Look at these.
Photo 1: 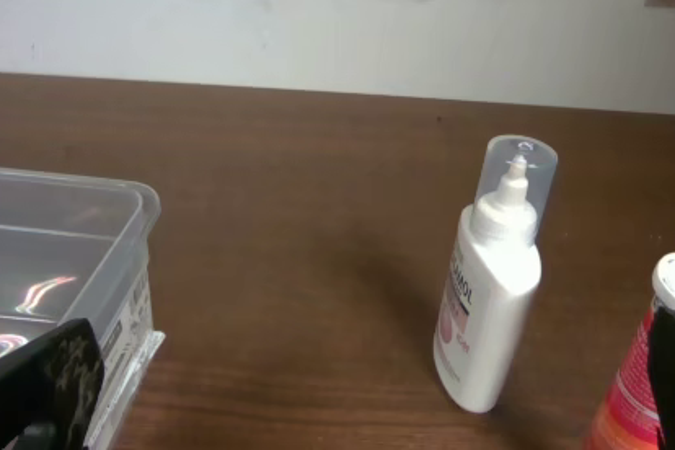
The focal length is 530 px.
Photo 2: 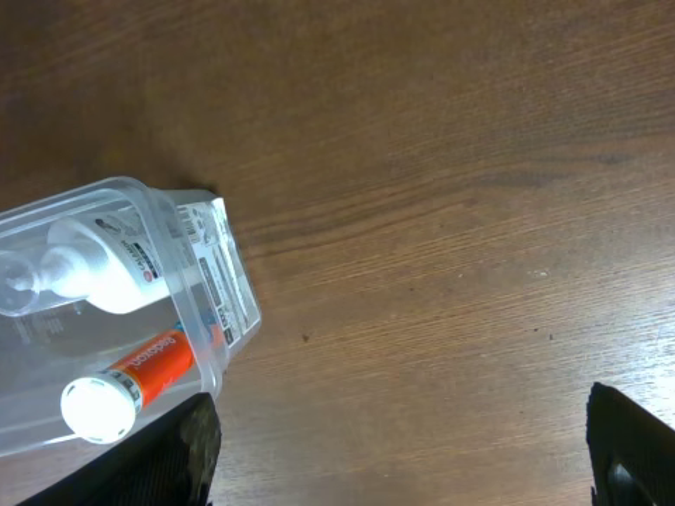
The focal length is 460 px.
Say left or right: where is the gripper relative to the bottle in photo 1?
Left
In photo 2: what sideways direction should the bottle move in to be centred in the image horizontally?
Right
